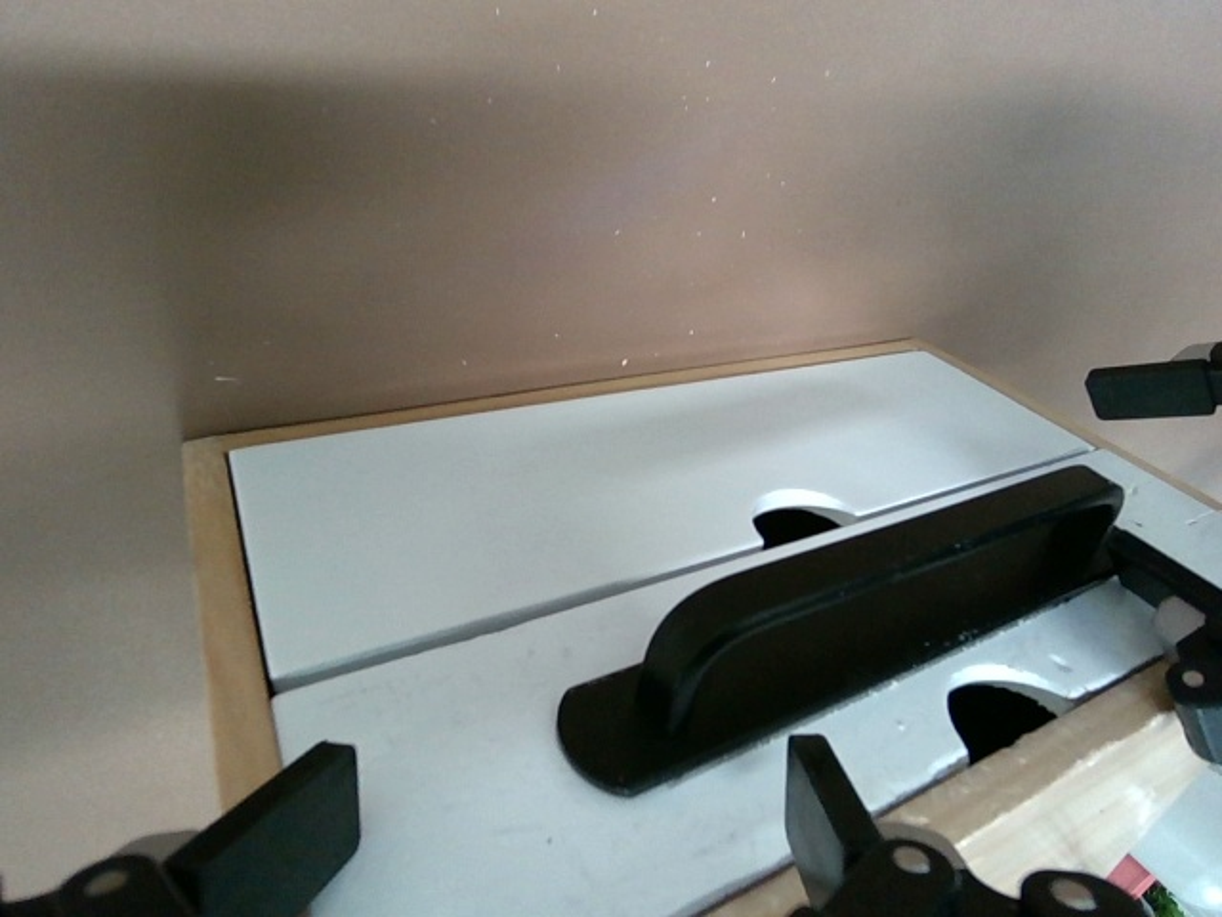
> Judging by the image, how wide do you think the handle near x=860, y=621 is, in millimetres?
42 mm.
